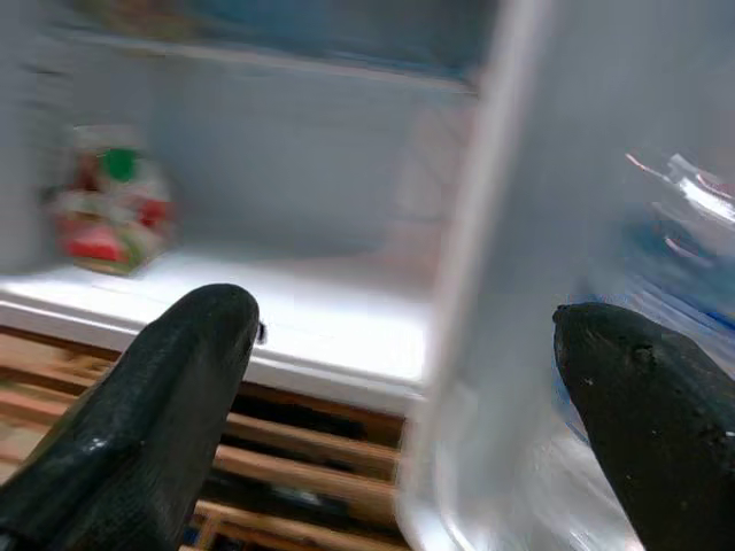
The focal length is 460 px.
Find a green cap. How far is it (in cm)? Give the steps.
Position in the image: (118, 161)
Edges: (120, 148), (120, 180)
Apparent size = 180 - 148 = 32 px
Physical size ≈ 2.6 cm
Depth = focal length · physical size / apparent size = 460 · 2.6 / 32 = 37.4 cm
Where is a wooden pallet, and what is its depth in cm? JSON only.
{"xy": [271, 450], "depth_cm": 31.6}
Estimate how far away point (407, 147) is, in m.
0.432
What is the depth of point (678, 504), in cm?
6.6
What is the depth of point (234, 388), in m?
0.093
